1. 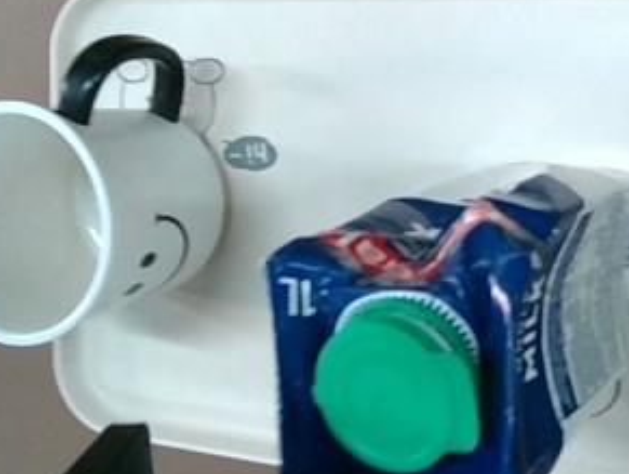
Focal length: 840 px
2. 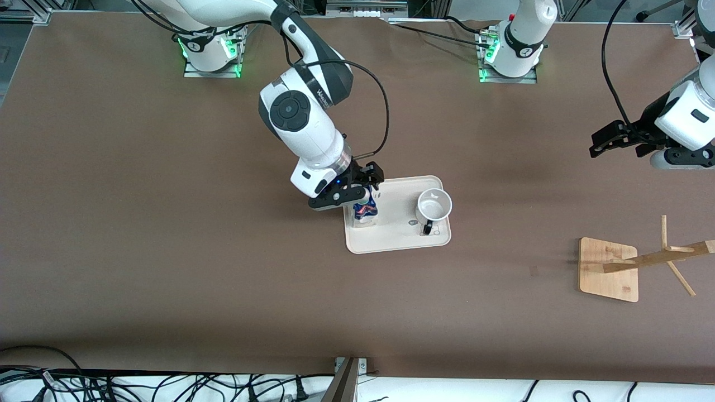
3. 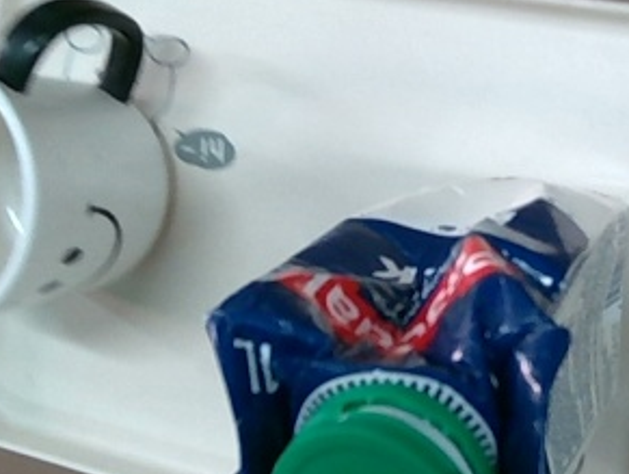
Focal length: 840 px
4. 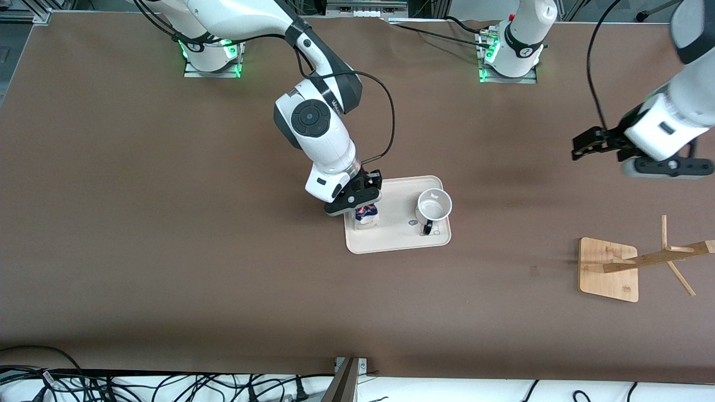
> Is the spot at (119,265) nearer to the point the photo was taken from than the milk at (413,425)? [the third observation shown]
no
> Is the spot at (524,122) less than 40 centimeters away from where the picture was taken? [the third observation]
yes
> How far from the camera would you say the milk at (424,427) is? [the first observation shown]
15.9 centimeters
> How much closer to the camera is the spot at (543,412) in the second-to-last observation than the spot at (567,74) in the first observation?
20.0 centimeters
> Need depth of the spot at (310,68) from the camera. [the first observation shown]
37.6 centimeters
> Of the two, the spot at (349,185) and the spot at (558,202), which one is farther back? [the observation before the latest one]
the spot at (349,185)
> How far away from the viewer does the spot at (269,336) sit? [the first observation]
40.6 centimeters
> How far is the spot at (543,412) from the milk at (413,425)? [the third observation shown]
2.0 centimeters
